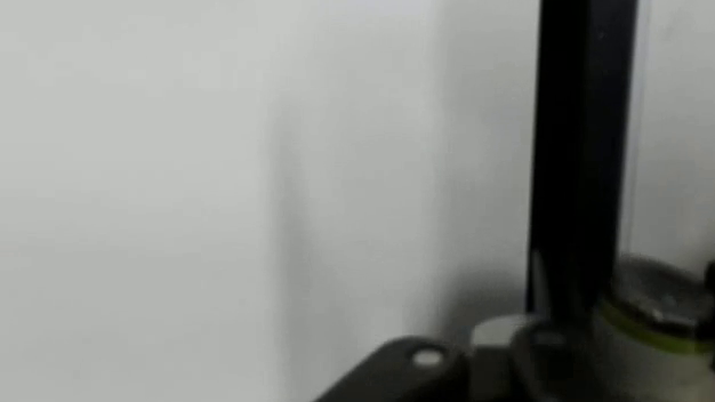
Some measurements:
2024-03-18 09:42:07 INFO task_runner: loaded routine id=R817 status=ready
**Is the black strip located at (584, 80) nearer to the camera than the surface at (454, 259), or the other way round?**
the black strip located at (584, 80)

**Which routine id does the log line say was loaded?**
R817

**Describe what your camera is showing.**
A blurry view of a plain pale grey surface with soft shadows, a black vertical strip towards the right, and dark gripper parts and a rounded object with a yellow-green band along the bottom right.

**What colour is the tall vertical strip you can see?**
Black

**What distance separates the point located at (667, 374) from the camera? Give it in inches.**
approx. 5.5in

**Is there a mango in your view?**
No, there is no mango in view.

